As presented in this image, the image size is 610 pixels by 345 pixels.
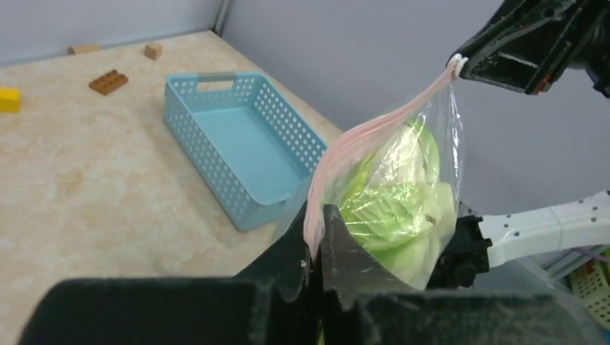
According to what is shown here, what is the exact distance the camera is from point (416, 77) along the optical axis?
2.721 ft

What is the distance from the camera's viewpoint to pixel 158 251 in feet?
1.68

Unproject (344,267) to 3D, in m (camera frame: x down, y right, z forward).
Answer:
(0.022, 0.009, 0.087)

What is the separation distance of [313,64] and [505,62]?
0.68 metres

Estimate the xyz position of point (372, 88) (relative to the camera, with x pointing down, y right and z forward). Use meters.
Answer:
(-0.197, 0.159, 0.893)

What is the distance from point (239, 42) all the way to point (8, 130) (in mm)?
613

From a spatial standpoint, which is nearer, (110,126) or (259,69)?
(110,126)

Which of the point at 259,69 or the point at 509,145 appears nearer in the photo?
the point at 509,145

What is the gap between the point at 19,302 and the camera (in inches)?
16.14

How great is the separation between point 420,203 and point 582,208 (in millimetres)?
469

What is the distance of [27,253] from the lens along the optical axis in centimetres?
44.6

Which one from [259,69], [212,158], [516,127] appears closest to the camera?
[212,158]

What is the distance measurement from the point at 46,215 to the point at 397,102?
27.49 inches

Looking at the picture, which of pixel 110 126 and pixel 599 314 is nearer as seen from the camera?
pixel 110 126

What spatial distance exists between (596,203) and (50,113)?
813 mm

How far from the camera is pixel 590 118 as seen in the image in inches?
27.49

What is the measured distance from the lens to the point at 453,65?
280 millimetres

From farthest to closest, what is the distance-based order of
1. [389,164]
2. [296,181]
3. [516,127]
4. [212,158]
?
[516,127]
[296,181]
[212,158]
[389,164]

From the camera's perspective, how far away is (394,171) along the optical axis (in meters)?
0.19

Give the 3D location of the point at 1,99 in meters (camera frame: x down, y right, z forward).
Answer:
(-0.103, -0.428, 0.547)

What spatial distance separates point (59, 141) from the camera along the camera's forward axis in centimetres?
56.7

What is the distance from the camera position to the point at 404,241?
17.9cm

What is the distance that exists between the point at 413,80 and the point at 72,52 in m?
0.69
